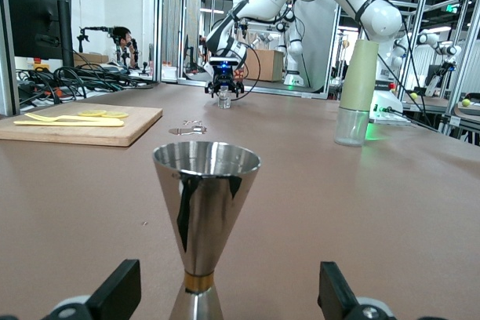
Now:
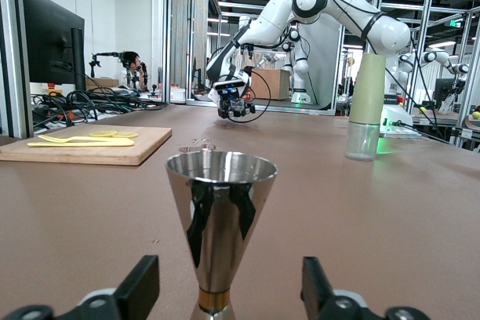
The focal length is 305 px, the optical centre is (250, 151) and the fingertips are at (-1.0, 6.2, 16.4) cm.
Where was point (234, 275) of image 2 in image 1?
[218, 259]
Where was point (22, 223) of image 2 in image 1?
[11, 202]
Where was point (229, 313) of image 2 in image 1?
[213, 294]
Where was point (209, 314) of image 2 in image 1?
[194, 294]
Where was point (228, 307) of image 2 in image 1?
[212, 288]
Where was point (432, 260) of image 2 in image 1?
[411, 245]
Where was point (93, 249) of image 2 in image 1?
[83, 230]
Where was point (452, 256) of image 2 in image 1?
[429, 241]
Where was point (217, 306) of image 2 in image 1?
[201, 288]
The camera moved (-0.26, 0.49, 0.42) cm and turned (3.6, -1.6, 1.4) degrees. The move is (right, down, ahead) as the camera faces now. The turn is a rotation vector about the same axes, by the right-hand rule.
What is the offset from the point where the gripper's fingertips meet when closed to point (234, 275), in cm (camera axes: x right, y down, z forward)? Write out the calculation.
In image 1: (218, 259)
Lens distortion: small
Without the rotation = (218, 259) rotated by (-3.6, 1.6, -1.4) degrees = (229, 281)
Parallax in y = 281 - 275 = 6 px, too small to triangulate
Estimated depth: about 13.5 cm
Right of the camera = (x - centre x) * depth / focal length = (234 - 250) * 13.5 / 305 = -0.7 cm
Down from the camera = (y - centre y) * depth / focal length = (275 - 151) * 13.5 / 305 = 5.5 cm
Offset = (right, down, depth) - fingertips = (-0.7, 5.5, 13.5) - (-1.0, 6.2, 16.4) = (0.3, -0.7, -2.9) cm
Between the fingers? maybe
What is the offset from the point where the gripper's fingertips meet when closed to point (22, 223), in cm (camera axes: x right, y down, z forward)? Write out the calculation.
In image 1: (11, 202)
Lens distortion: small
Without the rotation = (11, 202) rotated by (-3.6, 1.6, -1.4) degrees = (23, 226)
Parallax in y = 226 - 223 = 3 px, too small to triangulate
Estimated depth: about 30.0 cm
Right of the camera: about -22.7 cm
Down from the camera: about 7.1 cm
Offset = (right, down, depth) - fingertips = (-22.7, 7.1, 30.0) - (-1.0, 6.2, 16.4) = (-21.7, 0.9, 13.6) cm
Between the fingers? no
